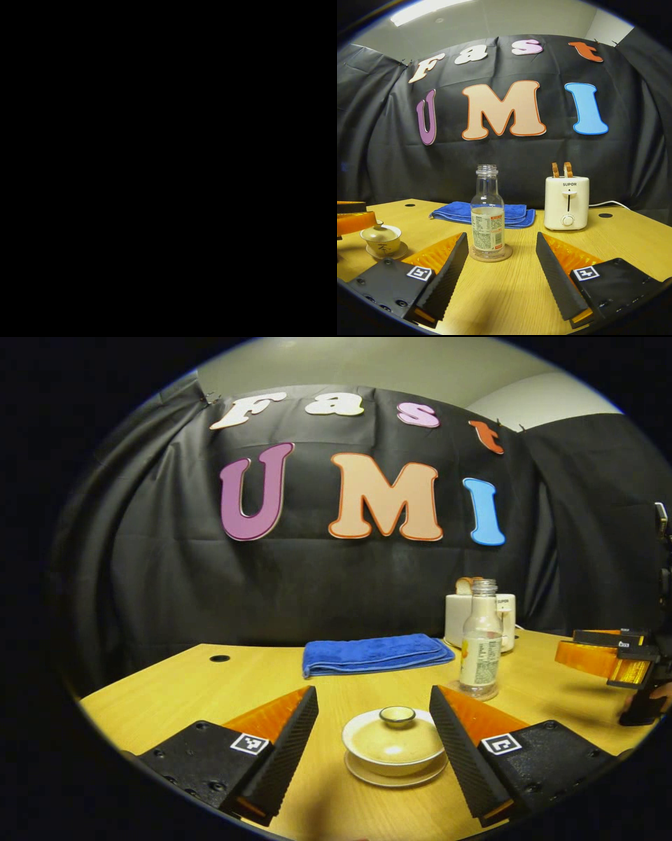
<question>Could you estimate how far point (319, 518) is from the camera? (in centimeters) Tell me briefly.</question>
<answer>Roughly 61.1cm.</answer>
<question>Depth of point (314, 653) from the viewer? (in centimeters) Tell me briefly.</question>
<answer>Roughly 50.7cm from the viewpoint.</answer>
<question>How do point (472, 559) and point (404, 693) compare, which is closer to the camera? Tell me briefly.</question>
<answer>Point (404, 693).</answer>
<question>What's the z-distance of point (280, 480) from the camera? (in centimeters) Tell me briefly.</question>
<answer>About 52.0cm from the camera.</answer>
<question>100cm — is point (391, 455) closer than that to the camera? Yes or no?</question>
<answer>yes</answer>
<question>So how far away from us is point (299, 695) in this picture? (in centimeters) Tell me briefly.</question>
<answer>Point (299, 695) sits about 13.0cm away.</answer>
